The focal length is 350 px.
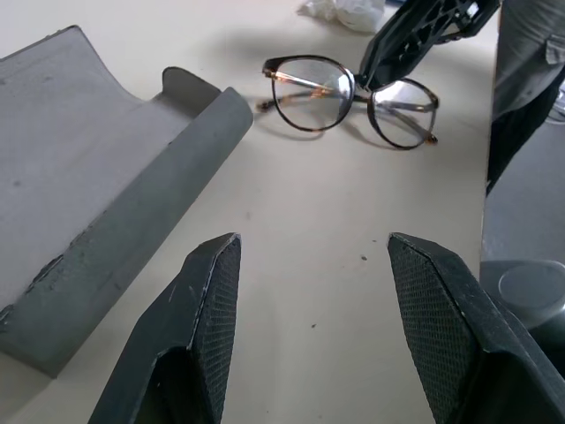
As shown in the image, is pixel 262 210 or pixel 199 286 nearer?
pixel 199 286

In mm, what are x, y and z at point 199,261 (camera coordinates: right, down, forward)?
(-19, 11, 79)

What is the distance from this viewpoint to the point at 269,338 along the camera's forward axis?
0.139 metres

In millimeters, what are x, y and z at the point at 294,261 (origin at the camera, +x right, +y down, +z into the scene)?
(5, 22, 164)

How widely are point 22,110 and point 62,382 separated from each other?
15.4 centimetres

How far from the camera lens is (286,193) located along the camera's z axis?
19.2 cm

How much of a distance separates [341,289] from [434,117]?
0.577ft

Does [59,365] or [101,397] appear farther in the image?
[59,365]

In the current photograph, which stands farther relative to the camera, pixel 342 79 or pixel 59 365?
pixel 342 79

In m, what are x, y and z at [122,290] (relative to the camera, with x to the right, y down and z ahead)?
(-0.063, 0.030, 0.136)

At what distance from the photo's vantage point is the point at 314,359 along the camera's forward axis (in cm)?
13.6

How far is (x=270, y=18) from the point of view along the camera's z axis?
0.328m

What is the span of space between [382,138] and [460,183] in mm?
57

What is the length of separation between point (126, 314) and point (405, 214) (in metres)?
0.149

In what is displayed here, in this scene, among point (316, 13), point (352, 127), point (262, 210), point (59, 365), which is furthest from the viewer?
point (316, 13)

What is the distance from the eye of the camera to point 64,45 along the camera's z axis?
0.206 metres

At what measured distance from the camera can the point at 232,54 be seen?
273mm

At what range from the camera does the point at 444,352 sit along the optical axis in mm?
68

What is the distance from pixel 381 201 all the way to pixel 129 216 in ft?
0.435

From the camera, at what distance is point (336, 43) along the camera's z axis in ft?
1.039

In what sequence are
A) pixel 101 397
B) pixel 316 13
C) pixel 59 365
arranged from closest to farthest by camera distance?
pixel 101 397
pixel 59 365
pixel 316 13

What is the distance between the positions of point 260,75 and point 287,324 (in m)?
0.189

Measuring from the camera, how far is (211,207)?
0.178 meters
